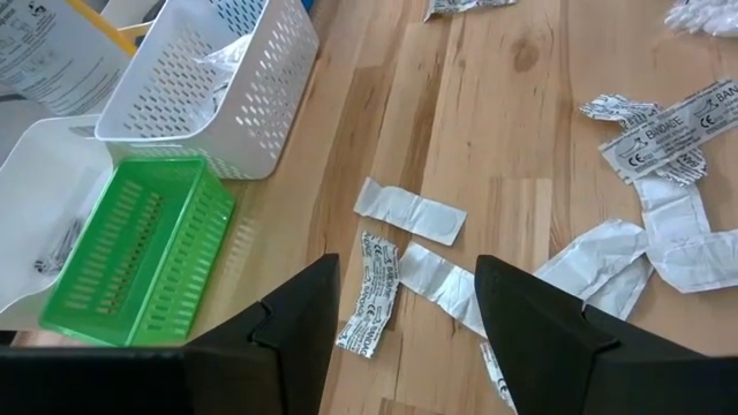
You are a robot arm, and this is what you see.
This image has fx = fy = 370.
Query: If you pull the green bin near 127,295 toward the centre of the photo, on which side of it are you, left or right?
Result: right
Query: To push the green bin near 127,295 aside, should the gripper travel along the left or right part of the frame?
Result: left
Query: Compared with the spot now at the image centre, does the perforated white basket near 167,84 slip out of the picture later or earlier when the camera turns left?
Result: later
